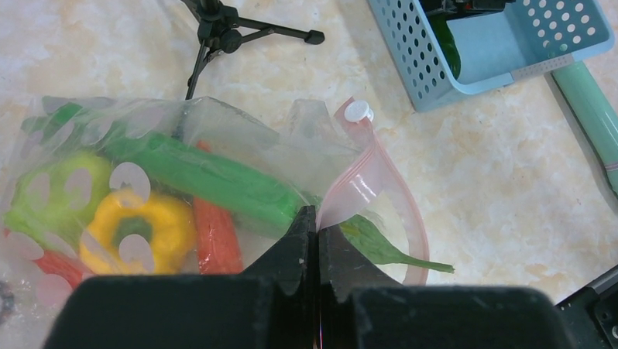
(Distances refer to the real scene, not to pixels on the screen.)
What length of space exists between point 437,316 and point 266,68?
0.355 meters

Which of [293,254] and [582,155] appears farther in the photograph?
[582,155]

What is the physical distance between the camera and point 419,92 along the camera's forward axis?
361 mm

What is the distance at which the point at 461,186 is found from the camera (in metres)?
0.371

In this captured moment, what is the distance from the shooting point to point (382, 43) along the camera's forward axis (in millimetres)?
390

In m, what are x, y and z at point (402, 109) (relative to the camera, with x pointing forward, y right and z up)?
(0.377, 0.106, 0.074)

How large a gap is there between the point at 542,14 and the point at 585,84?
10.1 centimetres

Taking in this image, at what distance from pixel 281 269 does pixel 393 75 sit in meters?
0.347

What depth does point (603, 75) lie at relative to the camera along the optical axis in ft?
1.449

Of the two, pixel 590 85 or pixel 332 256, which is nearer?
pixel 332 256

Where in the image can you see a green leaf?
(377, 245)

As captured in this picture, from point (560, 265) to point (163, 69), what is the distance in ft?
1.590

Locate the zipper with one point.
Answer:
(373, 183)

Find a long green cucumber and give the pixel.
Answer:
(207, 176)

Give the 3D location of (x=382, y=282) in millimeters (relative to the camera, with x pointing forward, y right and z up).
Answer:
(75, 17, -25)

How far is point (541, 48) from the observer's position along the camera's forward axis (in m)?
0.410

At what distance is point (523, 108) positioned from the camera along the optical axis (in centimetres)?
40.8

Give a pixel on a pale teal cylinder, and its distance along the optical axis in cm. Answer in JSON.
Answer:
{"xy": [602, 137], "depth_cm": 39.3}

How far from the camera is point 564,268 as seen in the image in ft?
1.228

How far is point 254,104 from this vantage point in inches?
13.69

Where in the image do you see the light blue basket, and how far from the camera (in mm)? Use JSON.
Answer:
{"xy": [486, 59], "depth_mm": 409}

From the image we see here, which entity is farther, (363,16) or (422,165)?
(363,16)

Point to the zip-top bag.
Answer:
(215, 137)
